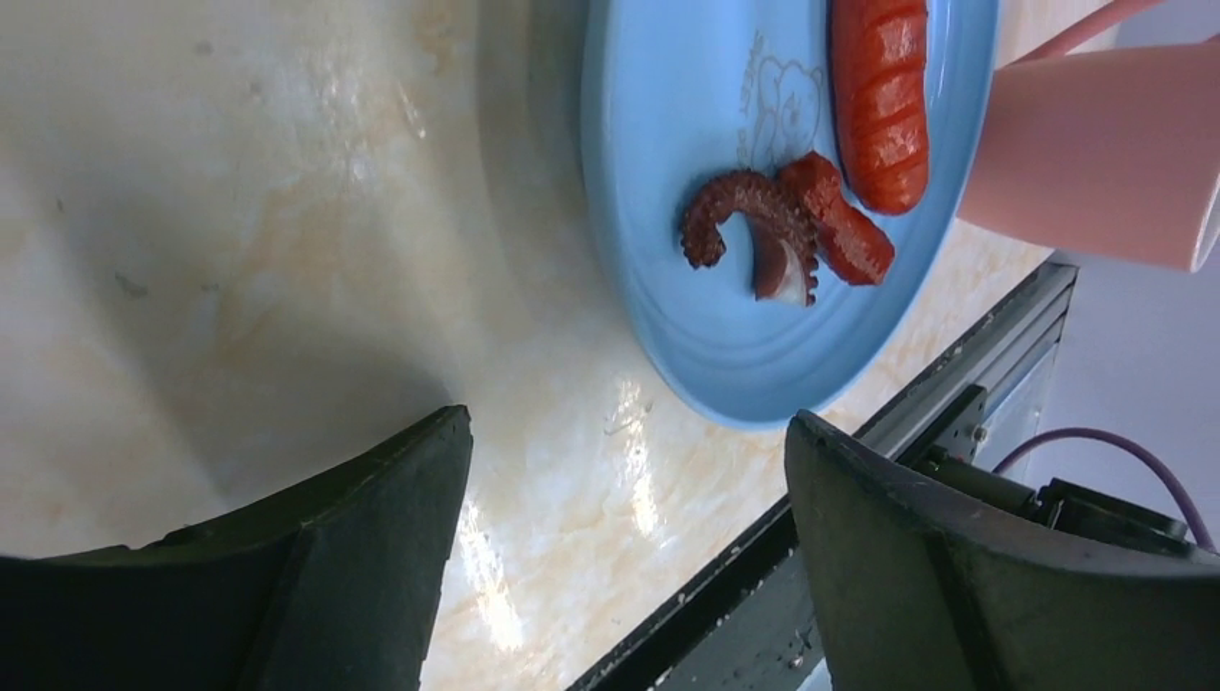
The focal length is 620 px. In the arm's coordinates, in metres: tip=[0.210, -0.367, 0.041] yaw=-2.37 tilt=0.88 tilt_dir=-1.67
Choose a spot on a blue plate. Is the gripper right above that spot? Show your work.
Blue plate: at (705, 97)
Where the gripper would land: (544, 388)
Error right in the picture ≈ 0.053 m
Error up in the picture ≈ 0.075 m
Picture right, in the arm's axes = (cos(yaw), sin(yaw)) = (cos(-2.37), sin(-2.37)) = (-0.717, -0.697)
Picture up, in the arm's axes = (-sin(yaw), cos(yaw)) = (0.697, -0.717)
Move = error right · picture right + error up · picture up = 0.053 · (-0.717, -0.697) + 0.075 · (0.697, -0.717) = (0.014, -0.091) m
Goal = tip + move = (0.210, -0.367) + (0.014, -0.091) = (0.224, -0.458) m
Length of the move = √(0.014² + (-0.091)²) = 0.092 m
Lined up (within 0.02 m)? 0.092 ≥ 0.02, so no
